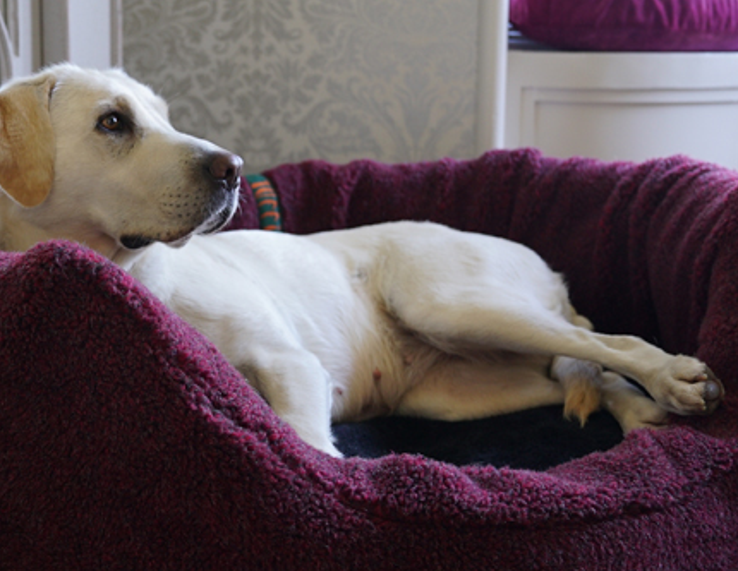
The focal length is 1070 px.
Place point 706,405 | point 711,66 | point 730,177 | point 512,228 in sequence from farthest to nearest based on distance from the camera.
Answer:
point 711,66
point 512,228
point 730,177
point 706,405

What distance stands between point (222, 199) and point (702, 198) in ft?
3.33

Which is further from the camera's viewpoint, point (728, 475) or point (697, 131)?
point (697, 131)

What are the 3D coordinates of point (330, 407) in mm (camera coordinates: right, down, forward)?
(-68, 215, 1886)

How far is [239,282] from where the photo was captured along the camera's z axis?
6.48 ft

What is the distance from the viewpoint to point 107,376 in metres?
1.40

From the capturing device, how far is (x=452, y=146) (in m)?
2.94

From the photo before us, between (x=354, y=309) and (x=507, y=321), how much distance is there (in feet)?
1.05

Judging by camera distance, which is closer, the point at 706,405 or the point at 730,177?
the point at 706,405

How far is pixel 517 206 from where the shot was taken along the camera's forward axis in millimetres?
2631

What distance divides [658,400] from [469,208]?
0.92 m

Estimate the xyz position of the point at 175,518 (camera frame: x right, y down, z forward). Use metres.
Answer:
(-0.25, 0.31, 1.40)

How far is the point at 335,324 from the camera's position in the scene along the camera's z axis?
214cm

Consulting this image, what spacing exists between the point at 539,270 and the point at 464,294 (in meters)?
0.29

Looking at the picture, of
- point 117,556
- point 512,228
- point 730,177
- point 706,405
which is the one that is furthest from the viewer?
point 512,228

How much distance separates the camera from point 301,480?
1407 millimetres

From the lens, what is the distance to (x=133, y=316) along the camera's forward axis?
1.40 m

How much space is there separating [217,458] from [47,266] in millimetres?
338

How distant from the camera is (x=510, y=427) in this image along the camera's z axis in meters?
2.10

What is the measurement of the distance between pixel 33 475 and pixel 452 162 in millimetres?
1539

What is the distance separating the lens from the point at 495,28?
286 cm

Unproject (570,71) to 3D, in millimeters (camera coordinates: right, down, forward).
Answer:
(567, -603, 3060)

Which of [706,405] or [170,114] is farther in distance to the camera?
[170,114]
